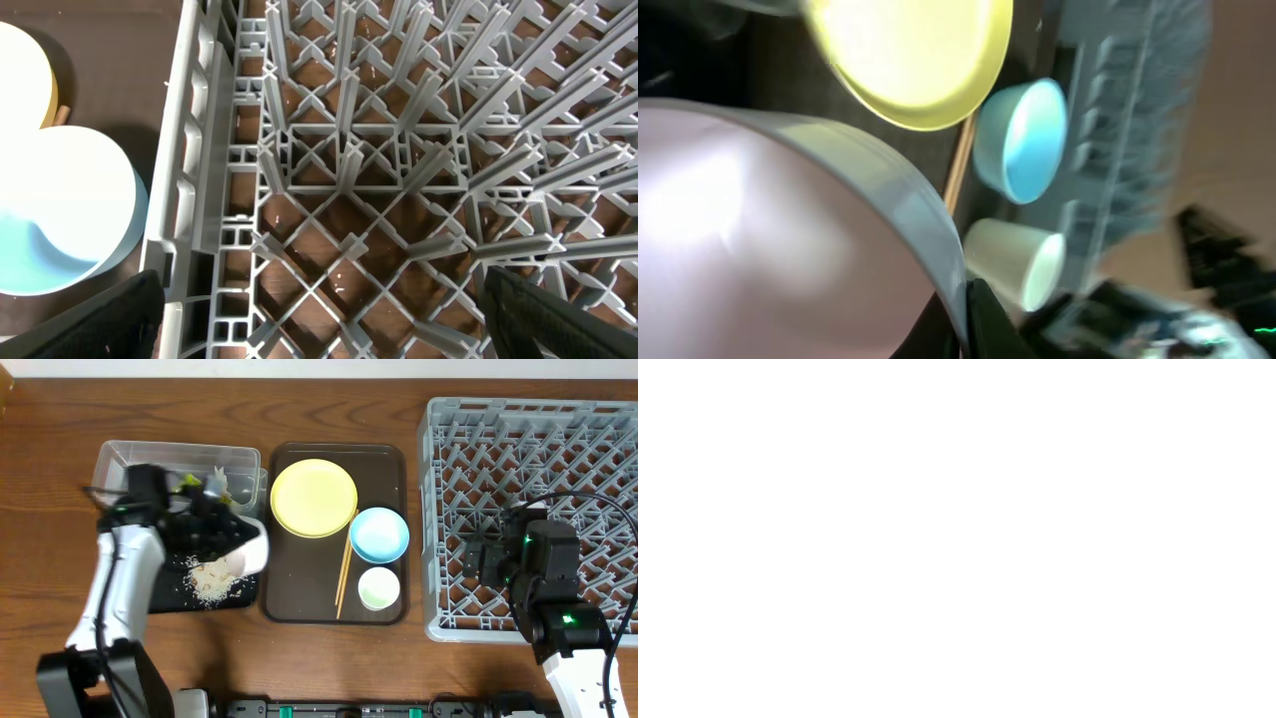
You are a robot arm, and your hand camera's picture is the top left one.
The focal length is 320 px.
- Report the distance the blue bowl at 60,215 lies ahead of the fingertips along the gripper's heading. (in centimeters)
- That'd be 15.4 centimeters.
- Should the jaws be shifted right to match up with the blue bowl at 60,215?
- no
